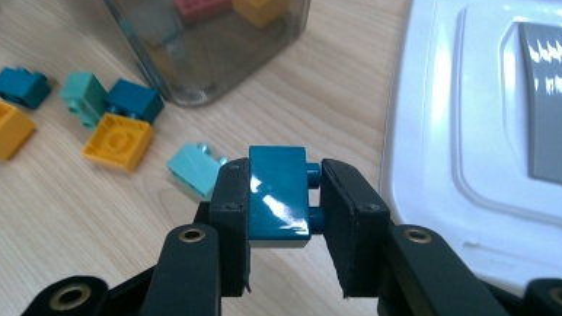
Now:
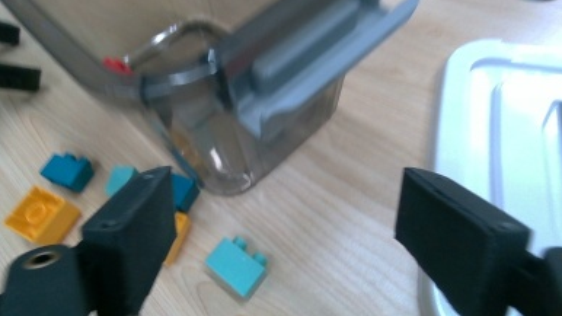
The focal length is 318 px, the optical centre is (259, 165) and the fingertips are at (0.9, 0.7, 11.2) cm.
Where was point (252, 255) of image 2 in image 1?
[216, 158]
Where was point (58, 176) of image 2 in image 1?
[10, 89]
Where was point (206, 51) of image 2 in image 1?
out of view
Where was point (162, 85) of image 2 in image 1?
out of view
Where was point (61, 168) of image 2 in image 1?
[13, 80]
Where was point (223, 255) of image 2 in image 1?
[185, 157]
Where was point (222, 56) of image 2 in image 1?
out of view
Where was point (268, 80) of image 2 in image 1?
out of view
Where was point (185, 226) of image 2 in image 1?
[147, 135]
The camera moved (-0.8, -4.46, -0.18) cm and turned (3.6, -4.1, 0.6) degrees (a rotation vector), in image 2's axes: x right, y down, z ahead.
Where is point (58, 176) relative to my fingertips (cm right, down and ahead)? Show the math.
Same point in image 1: (10, 89)
Lens distortion: small
With the camera's turn undone = (10, 89) rotated by (-3.6, 4.1, -0.6) degrees = (47, 115)
Shift in y = 115 - 176 = -61 px
Pixels from centre = 115 - 165 = -50 px
Depth = (focal length * move down - pixels from centre * move ahead) / shift = (318 * (-4.46) - (-50) * (-0.18)) / (-61) = (-1418.28 - 9) / (-61) = -1427.28 / (-61) = 23.4 cm
Right of the camera = (x - centre x) * depth / focal length = (58 - 259) * 23.4 / 318 = -14.8 cm
Down from the camera = (y - centre y) * depth / focal length = (176 - 165) * 23.4 / 318 = 0.8 cm
From the fingertips = (right, down, depth) - fingertips = (-14.8, 0.8, 23.4) - (0.9, 0.7, 11.2) = (-15.7, 0.1, 12.2) cm
Between the fingers? no
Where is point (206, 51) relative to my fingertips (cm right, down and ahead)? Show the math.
Same point in image 1: out of view, so can't triangulate
Depth by eye ≈ 10.4 cm
Right of the camera = (x - centre x) * depth / focal length = (206 - 259) * 10.4 / 318 = -1.7 cm
Down from the camera = (y - centre y) * depth / focal length = (51 - 165) * 10.4 / 318 = -3.7 cm
From the fingertips = (right, down, depth) - fingertips = (-1.7, -3.7, 10.4) - (0.9, 0.7, 11.2) = (-2.6, -4.4, -0.8) cm
Between the fingers? no
